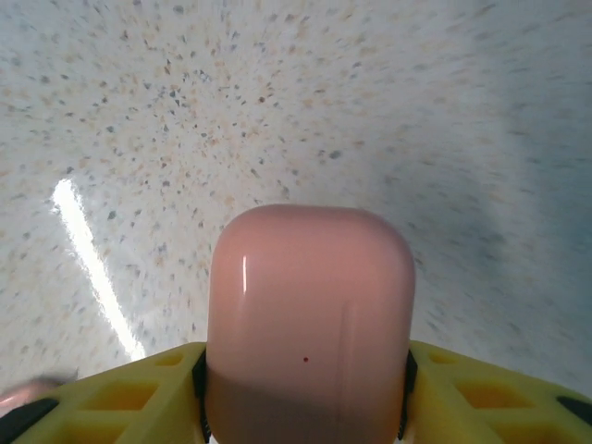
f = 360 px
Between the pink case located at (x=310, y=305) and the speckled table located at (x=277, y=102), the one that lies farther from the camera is the speckled table.
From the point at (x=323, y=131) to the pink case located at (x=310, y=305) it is 4 inches.
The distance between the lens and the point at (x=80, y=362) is 7 inches.
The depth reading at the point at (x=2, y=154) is 6 inches.
